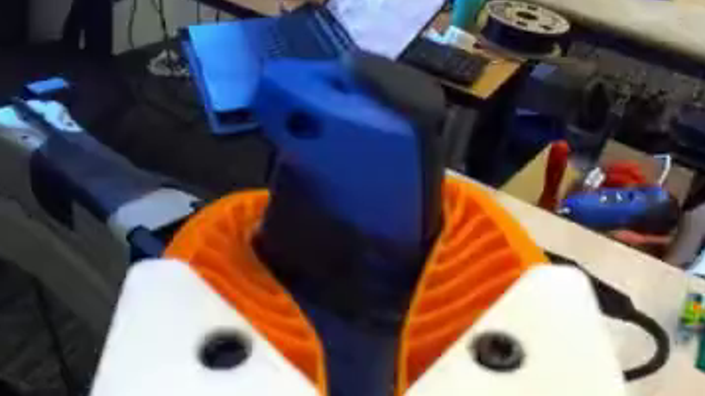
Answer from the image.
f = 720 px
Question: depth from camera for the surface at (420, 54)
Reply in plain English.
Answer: The photo places the surface at (420, 54) at a depth of 148 cm.

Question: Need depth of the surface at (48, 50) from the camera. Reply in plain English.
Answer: From the viewpoint of this photo, the surface at (48, 50) is 192 cm away.

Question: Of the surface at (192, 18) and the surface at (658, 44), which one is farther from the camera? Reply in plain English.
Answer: Between the surface at (658, 44) and the surface at (192, 18), the more distant from the lens is the surface at (192, 18).

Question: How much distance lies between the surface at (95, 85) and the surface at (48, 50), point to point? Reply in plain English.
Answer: As the crow flies, the surface at (95, 85) to the surface at (48, 50) is 24 cm.

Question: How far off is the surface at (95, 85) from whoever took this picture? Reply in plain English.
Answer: The camera sees the surface at (95, 85) at a depth of 181 cm.

